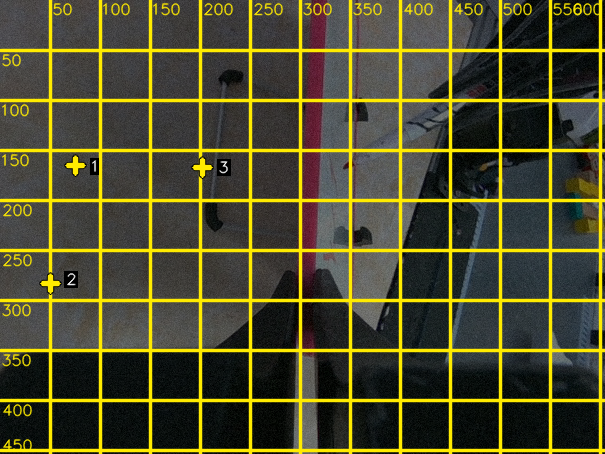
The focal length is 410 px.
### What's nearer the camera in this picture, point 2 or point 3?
point 2

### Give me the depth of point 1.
around 30.8 cm

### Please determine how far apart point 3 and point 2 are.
around 15.1 cm

